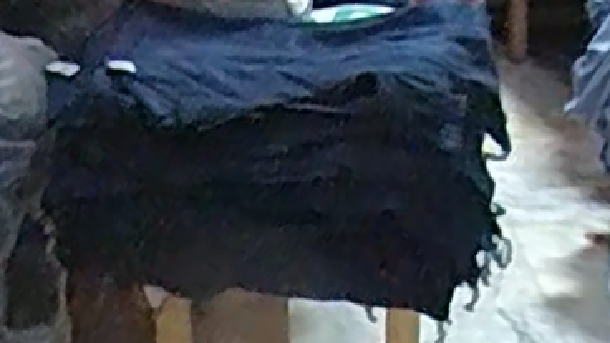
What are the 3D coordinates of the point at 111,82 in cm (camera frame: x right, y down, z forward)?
(-21.5, -10.0, 116.2)

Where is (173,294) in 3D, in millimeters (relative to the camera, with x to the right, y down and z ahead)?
(-154, 144, 1227)

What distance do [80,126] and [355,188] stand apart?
0.319 m

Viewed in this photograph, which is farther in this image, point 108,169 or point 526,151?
point 526,151

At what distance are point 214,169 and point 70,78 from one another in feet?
0.673

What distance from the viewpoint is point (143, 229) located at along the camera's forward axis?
1.203 metres

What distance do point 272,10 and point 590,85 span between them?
0.948 meters

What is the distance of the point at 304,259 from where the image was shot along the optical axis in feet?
3.855

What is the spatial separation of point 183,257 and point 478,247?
0.349 meters

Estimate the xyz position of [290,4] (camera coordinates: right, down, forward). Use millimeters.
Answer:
(-21, -254, 1562)

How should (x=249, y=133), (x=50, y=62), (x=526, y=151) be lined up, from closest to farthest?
(x=249, y=133) → (x=50, y=62) → (x=526, y=151)

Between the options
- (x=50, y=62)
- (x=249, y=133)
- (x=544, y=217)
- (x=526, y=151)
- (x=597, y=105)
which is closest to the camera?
(x=249, y=133)

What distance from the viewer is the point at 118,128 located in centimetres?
116.5

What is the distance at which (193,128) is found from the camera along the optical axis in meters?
1.150

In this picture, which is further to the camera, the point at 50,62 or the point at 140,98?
the point at 50,62

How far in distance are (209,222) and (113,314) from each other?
0.177 m

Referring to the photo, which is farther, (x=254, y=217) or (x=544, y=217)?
(x=544, y=217)

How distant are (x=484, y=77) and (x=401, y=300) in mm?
295

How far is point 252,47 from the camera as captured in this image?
1.340 m

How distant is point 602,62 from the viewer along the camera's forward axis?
6.840ft

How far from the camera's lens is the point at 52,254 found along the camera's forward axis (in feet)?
4.052

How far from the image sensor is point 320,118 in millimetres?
1118

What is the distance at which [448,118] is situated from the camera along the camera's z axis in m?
1.143
